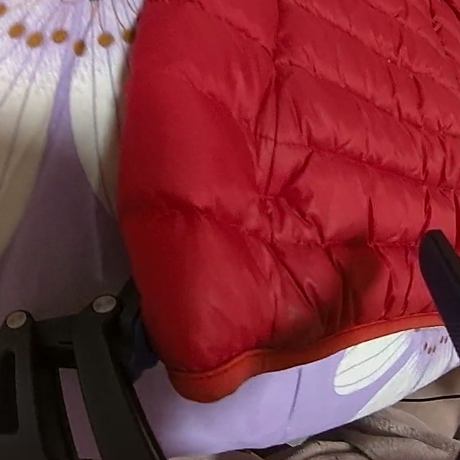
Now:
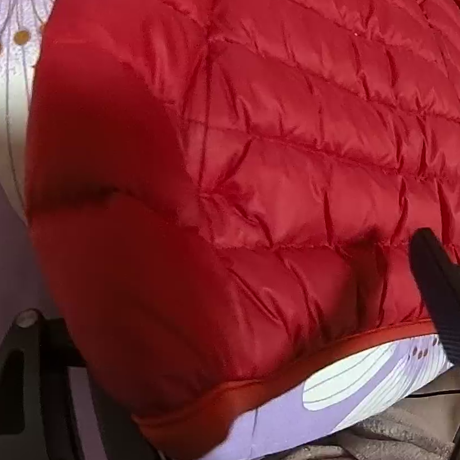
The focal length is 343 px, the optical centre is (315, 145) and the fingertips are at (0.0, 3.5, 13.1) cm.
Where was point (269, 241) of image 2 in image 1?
[320, 238]
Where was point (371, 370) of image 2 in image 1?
[390, 360]
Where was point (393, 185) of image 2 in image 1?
[420, 195]
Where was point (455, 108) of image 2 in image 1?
out of view
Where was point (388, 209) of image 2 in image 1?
[417, 215]
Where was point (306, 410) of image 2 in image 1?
[335, 394]
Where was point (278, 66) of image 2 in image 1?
[332, 88]
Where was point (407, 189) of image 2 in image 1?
[431, 198]
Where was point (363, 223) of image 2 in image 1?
[398, 226]
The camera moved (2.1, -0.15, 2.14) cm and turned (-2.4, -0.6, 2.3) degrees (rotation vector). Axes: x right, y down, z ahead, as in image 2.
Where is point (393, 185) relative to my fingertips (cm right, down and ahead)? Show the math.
Same point in image 1: (420, 195)
Lens distortion: too large to triangulate
Depth: about 14.0 cm
Right of the camera = (x - centre x) * depth / focal length = (393 - 315) * 14.0 / 343 = 3.2 cm
Down from the camera = (y - centre y) * depth / focal length = (185 - 145) * 14.0 / 343 = 1.6 cm
From the fingertips = (right, down, depth) - fingertips = (3.2, 1.6, 14.0) - (0.0, 3.5, 13.1) = (3.2, -1.9, 0.9) cm
Between the fingers? maybe
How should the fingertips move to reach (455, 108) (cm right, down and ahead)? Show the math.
Same point in image 1: out of view, so can't triangulate
Depth: about 18.7 cm
Right of the camera: about 8.1 cm
Down from the camera: about -2.2 cm
From the fingertips = (right, down, depth) - fingertips = (8.1, -2.2, 18.7) - (0.0, 3.5, 13.1) = (8.1, -5.7, 5.6) cm
Between the fingers? no
